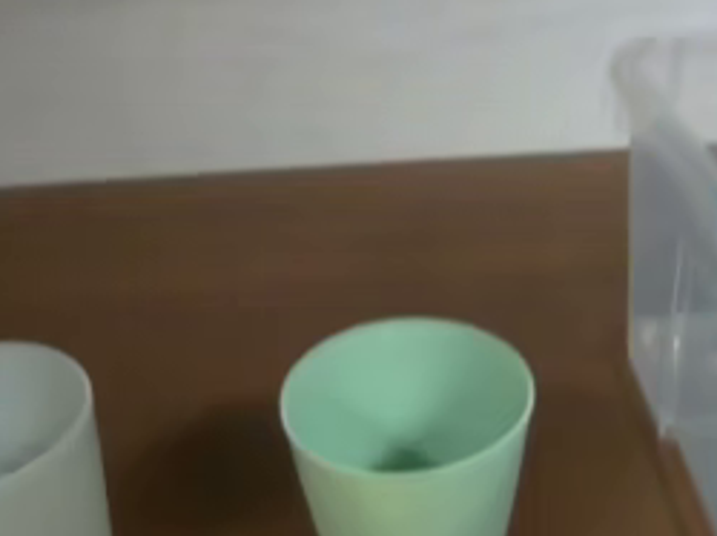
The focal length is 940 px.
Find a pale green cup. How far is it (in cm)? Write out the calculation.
Pixel: (411, 388)
Edge pixels: (291, 439), (515, 489)
Size in pixels = sqrt((515 - 291)^2 + (489 - 439)^2) = 230 px
Real size: about 7.3 cm
Depth = focal length * real size / size in pixels = 940 * 7.3 / 230 = 29.8 cm
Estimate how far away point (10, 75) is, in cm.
58.7
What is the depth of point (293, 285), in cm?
50.5
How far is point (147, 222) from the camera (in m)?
0.58
